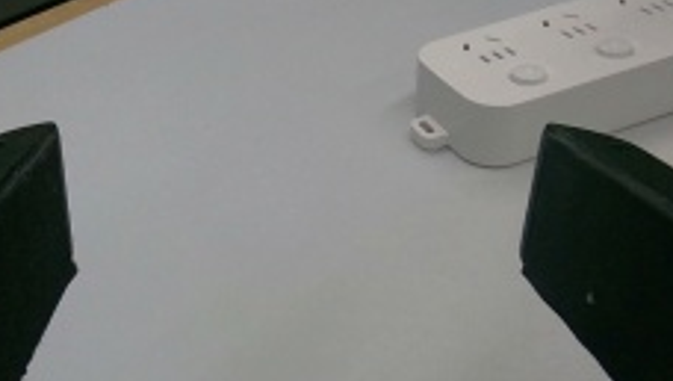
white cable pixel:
no white cable in view
lens-to-power strip at x=644, y=60 distance:
29 cm
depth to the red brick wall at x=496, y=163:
not visible
